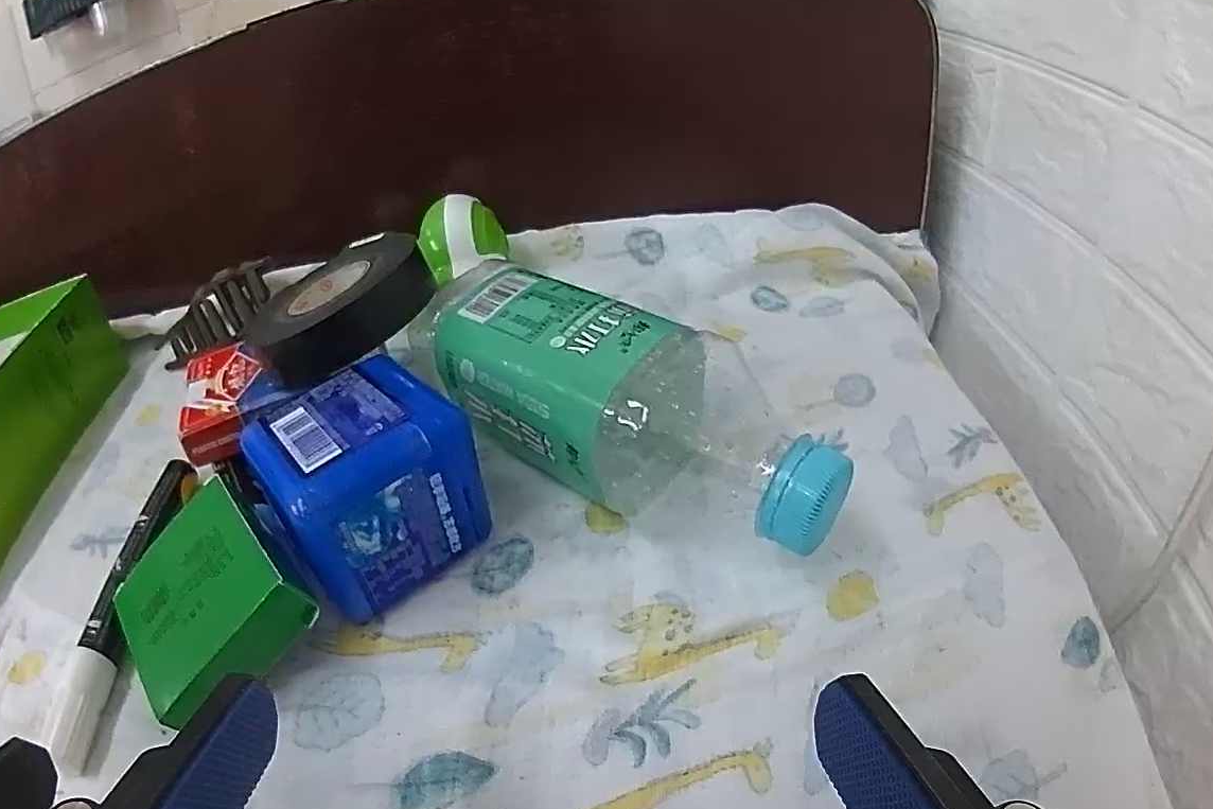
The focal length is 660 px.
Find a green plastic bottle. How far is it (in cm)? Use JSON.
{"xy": [616, 399], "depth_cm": 16.7}
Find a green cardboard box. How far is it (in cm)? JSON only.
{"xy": [205, 609], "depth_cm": 15.5}
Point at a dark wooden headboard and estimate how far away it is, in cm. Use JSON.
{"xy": [563, 92], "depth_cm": 26.3}
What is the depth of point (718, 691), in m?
0.153
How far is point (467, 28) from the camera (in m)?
0.241
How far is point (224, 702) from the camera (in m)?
0.089
